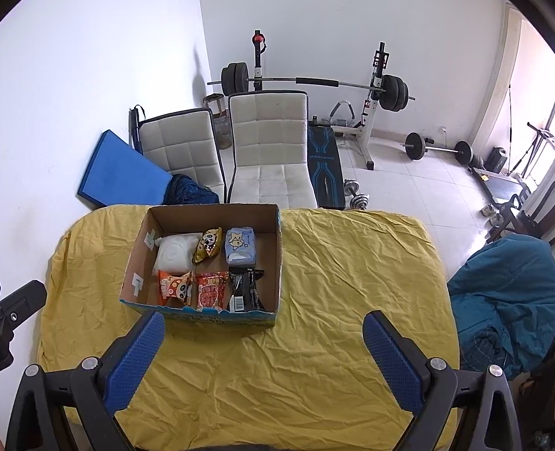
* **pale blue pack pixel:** (240,246)
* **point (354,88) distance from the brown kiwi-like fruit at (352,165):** Not in the image
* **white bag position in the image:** (176,256)
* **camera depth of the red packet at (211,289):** 50.6 cm
